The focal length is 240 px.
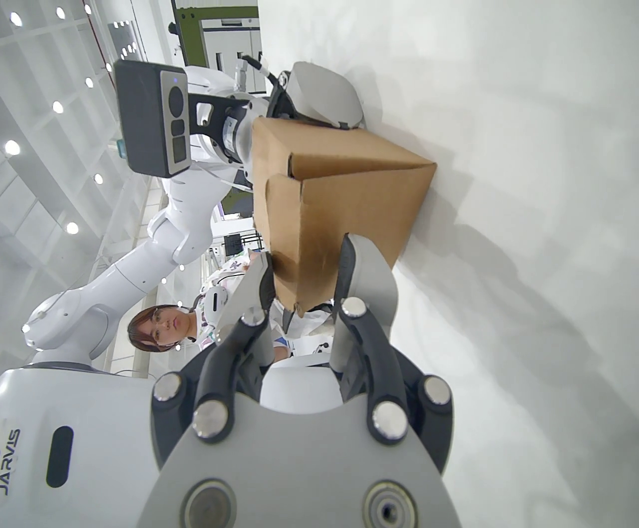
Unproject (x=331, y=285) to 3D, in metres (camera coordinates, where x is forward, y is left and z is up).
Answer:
(0.131, -0.007, -0.020)

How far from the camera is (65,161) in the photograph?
3.850 metres

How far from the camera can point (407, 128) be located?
0.438 ft

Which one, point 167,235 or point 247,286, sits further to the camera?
point 167,235

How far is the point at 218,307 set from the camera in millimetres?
890

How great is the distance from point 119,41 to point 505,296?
7323mm

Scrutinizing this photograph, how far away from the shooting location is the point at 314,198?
10.0 centimetres

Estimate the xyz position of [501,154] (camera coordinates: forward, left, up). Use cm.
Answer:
(8.7, -6.9, 3.5)

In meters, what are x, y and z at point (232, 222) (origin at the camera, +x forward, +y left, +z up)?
(5.186, 1.874, 0.566)

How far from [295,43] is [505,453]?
39.4 centimetres

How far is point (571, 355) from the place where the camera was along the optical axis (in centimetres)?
7.5

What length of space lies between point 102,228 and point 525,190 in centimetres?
625.3

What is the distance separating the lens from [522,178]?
0.082m

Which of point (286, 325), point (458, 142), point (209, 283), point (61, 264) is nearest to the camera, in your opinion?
point (458, 142)

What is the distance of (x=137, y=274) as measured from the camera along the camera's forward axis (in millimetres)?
465

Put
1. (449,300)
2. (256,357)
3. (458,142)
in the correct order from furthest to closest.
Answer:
(449,300)
(458,142)
(256,357)

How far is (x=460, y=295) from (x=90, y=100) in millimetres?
7054

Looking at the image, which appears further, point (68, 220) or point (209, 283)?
point (68, 220)

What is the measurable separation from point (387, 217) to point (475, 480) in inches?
7.00

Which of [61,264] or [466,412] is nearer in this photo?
[466,412]

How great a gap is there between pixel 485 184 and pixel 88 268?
6.020 meters

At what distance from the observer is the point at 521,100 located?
0.076m

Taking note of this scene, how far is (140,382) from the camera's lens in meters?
0.378
